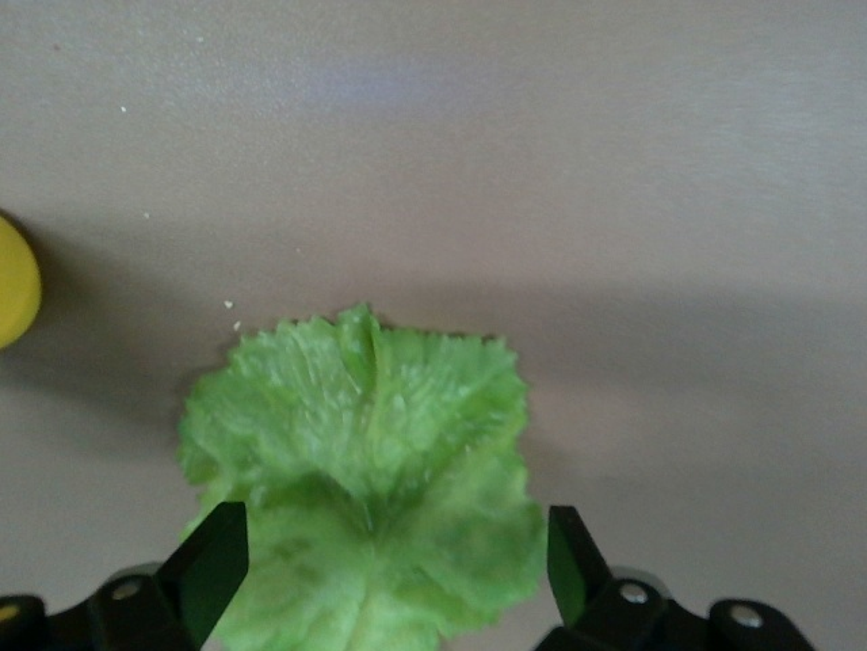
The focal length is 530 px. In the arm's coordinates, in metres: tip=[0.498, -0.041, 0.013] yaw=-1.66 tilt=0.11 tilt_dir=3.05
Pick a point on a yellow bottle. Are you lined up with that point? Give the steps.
Yellow bottle: pixel (19, 271)
Going straight down, the gripper lands at: (402, 518)
Gap right in the picture ≈ -0.106 m
Gap up in the picture ≈ 0.079 m
Picture right, in the arm's axes = (cos(yaw), sin(yaw)) = (cos(-1.66), sin(-1.66)) = (-0.089, -0.996)
Picture up, in the arm's axes = (-sin(yaw), cos(yaw)) = (0.996, -0.089)
Move = gap right * picture right + gap up * picture up = -0.106 * (-0.089, -0.996) + 0.079 * (0.996, -0.089) = (0.088, 0.099) m
Goal = tip + move = (0.498, -0.041) + (0.088, 0.099) = (0.586, 0.058) m
Distance to move = sqrt(0.088^2 + 0.099^2) = 0.132 m
Lined up (within 0.02 m)? 0.132 >= 0.02, so no
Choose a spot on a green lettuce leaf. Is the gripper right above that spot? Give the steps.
Green lettuce leaf: pixel (362, 437)
Going straight down, the gripper lands at: (402, 518)
Gap right in the picture ≈ -0.012 m
Gap up in the picture ≈ 0.026 m
Picture right, in the arm's axes = (cos(yaw), sin(yaw)) = (cos(-1.66), sin(-1.66)) = (-0.089, -0.996)
Picture up, in the arm's axes = (-sin(yaw), cos(yaw)) = (0.996, -0.089)
Move = gap right * picture right + gap up * picture up = -0.012 * (-0.089, -0.996) + 0.026 * (0.996, -0.089) = (0.027, 0.010) m
Goal = tip + move = (0.498, -0.041) + (0.027, 0.010) = (0.525, -0.031) m
Distance to move = sqrt(0.027^2 + 0.010^2) = 0.029 m
Lined up (within 0.02 m)? 0.029 >= 0.02, so no
